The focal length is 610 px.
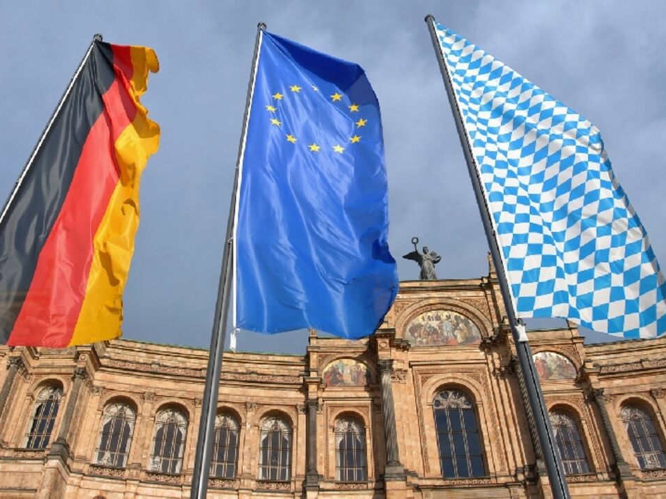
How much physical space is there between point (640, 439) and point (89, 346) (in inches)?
1284

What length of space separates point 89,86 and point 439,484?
28.4 m

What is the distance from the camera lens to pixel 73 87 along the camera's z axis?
13.9 meters

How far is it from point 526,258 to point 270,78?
7.12 meters

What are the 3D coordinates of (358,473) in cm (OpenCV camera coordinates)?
(143, 1293, 3528)

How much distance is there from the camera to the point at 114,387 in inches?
1432

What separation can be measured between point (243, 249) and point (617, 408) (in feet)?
108

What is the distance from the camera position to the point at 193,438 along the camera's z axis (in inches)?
1421

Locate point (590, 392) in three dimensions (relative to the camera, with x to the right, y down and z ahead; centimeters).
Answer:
(1499, 836, 3659)

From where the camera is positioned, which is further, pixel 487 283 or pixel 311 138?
pixel 487 283

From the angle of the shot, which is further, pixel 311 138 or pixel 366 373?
pixel 366 373

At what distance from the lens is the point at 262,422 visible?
37.3 metres

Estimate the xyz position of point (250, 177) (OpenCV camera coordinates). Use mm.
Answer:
(-1733, -1497, 12628)

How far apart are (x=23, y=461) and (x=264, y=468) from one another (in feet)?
43.6

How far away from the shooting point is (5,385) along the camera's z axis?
1319 inches

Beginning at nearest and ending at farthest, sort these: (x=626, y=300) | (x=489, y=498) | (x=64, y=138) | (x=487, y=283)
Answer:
1. (x=626, y=300)
2. (x=64, y=138)
3. (x=489, y=498)
4. (x=487, y=283)

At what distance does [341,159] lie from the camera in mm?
14109

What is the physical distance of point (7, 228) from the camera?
1197 centimetres

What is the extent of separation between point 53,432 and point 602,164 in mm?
31906

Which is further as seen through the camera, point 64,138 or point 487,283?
point 487,283

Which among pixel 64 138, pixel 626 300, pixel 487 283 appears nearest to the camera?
pixel 626 300

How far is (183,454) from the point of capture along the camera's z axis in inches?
1398

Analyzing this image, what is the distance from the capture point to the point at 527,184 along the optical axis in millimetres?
13082
